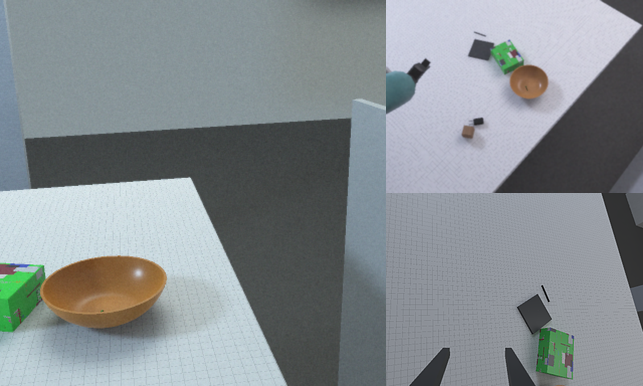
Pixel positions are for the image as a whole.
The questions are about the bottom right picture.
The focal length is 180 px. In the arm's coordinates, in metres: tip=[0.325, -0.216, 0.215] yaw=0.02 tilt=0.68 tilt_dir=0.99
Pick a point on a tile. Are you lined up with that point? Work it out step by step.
Tile: at (534, 313)
Spot straight below the gripper: (435, 350)
Offset right in the picture: about 0.256 m
Offset up in the picture: about 0.095 m
Picture right, in the arm's axes = (cos(yaw), sin(yaw)) = (cos(0.02), sin(0.02)) = (1.000, 0.020)
Picture up, in the arm's axes = (-sin(yaw), cos(yaw)) = (-0.020, 1.000)
Move = offset right * picture right + offset up * picture up = 0.256 * (1.000, 0.020) + 0.095 * (-0.020, 1.000) = (0.254, 0.100) m
Target = tip + move = (0.325, -0.216) + (0.254, 0.100) = (0.579, -0.116) m
Length of the move = sqrt(0.254^2 + 0.100^2) = 0.273 m
Lined up (within 0.02 m)? 0.273 >= 0.02, so no
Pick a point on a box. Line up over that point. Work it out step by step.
Box: at (555, 353)
Spot straight below the gripper: (435, 350)
Offset right in the picture: about 0.284 m
Offset up in the picture: about -0.008 m
Picture right, in the arm's axes = (cos(yaw), sin(yaw)) = (cos(0.02), sin(0.02)) = (1.000, 0.020)
Picture up, in the arm's axes = (-sin(yaw), cos(yaw)) = (-0.020, 1.000)
Move = offset right * picture right + offset up * picture up = 0.284 * (1.000, 0.020) + (-0.008) * (-0.020, 1.000) = (0.284, -0.002) m
Target = tip + move = (0.325, -0.216) + (0.284, -0.002) = (0.609, -0.218) m
Length of the move = sqrt(0.284^2 + (-0.002)^2) = 0.284 m
Lined up before moving (within 0.02 m)? 0.284 >= 0.02, so no
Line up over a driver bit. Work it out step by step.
Driver bit: at (545, 293)
Spot straight below the gripper: (435, 350)
Offset right in the picture: about 0.302 m
Offset up in the picture: about 0.160 m
Picture right, in the arm's axes = (cos(yaw), sin(yaw)) = (cos(0.02), sin(0.02)) = (1.000, 0.020)
Picture up, in the arm's axes = (-sin(yaw), cos(yaw)) = (-0.020, 1.000)
Move = offset right * picture right + offset up * picture up = 0.302 * (1.000, 0.020) + 0.160 * (-0.020, 1.000) = (0.299, 0.166) m
Target = tip + move = (0.325, -0.216) + (0.299, 0.166) = (0.624, -0.050) m
Length of the move = sqrt(0.299^2 + 0.166^2) = 0.342 m
Lined up before moving (within 0.02 m)? 0.342 >= 0.02, so no
